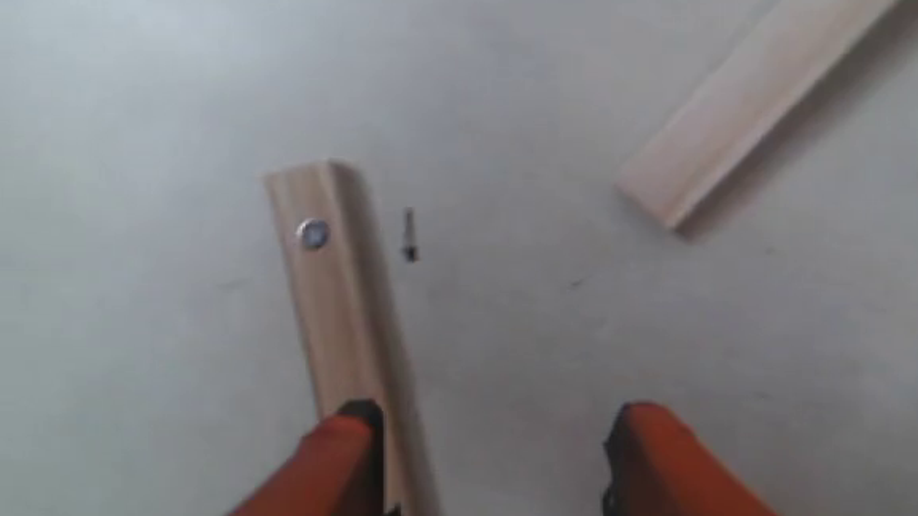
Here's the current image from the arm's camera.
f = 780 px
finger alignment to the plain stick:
6.3 centimetres to the right and 5.1 centimetres up
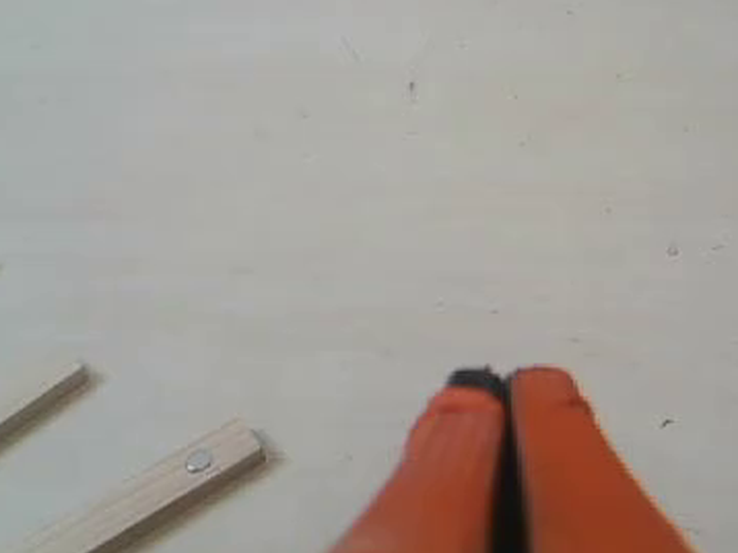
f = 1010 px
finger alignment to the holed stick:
12.6 centimetres to the left and 13.8 centimetres down
